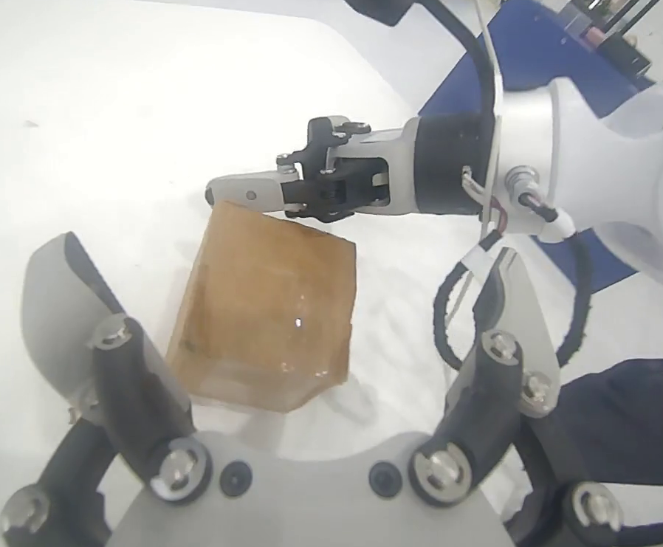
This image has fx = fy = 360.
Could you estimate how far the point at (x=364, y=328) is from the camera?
Approx. 28.3 cm
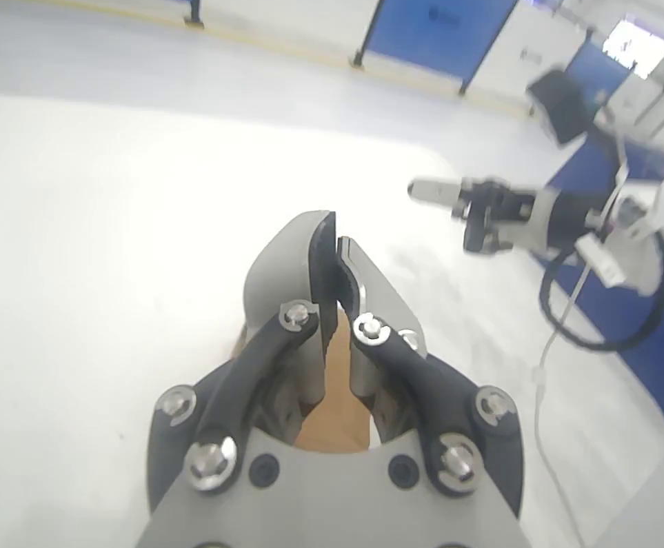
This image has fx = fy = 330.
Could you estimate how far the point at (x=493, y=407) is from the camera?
Approx. 7.4 cm
